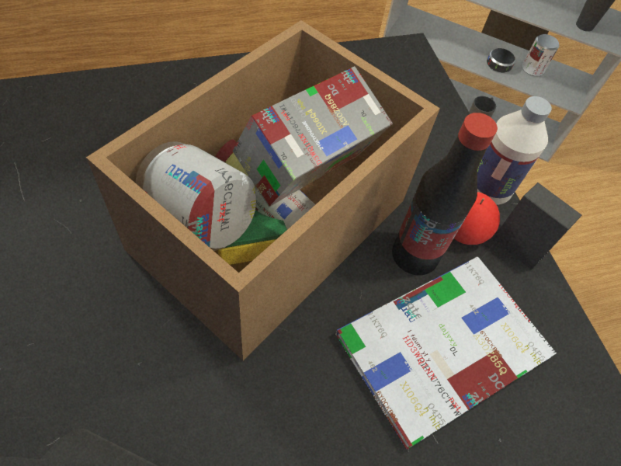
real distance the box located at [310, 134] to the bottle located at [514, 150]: 27 cm
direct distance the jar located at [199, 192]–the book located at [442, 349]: 32 cm
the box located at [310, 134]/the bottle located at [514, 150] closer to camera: the box
